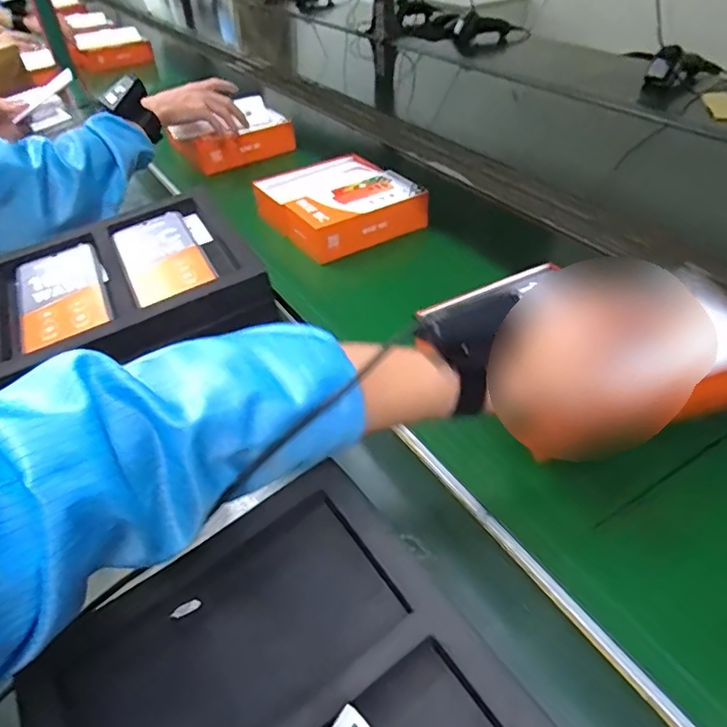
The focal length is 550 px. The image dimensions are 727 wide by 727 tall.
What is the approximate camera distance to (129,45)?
1.677 meters

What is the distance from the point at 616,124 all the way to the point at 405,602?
4.542ft

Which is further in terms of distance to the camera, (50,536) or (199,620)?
(199,620)

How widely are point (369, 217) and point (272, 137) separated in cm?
38.3

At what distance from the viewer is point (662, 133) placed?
1.269 metres

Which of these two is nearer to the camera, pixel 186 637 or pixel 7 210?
pixel 186 637

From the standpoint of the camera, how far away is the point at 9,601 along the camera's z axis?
0.227m

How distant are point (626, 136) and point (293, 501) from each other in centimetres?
134.3

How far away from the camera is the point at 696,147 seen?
4.037ft

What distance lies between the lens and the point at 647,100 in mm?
1335

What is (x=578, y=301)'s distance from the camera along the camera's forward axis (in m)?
0.435

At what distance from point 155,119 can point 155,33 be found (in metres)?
1.834

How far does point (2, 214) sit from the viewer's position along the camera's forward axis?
72.6 centimetres

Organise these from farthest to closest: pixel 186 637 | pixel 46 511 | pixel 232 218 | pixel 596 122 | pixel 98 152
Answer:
pixel 596 122
pixel 232 218
pixel 98 152
pixel 186 637
pixel 46 511

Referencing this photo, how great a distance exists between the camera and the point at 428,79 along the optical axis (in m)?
1.864

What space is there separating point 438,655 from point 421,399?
0.151 m

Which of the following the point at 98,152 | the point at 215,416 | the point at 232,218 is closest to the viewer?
the point at 215,416

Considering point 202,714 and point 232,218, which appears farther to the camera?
point 232,218

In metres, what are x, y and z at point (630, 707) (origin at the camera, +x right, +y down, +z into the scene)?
(0.170, 0.219, 0.348)

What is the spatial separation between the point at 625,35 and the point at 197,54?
1.660 m

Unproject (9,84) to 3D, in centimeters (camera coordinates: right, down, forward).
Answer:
(-76.4, -60.2, 117.8)

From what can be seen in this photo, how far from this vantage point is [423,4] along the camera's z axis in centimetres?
181.0

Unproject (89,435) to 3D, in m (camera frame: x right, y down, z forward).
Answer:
(-0.123, 0.032, 0.246)
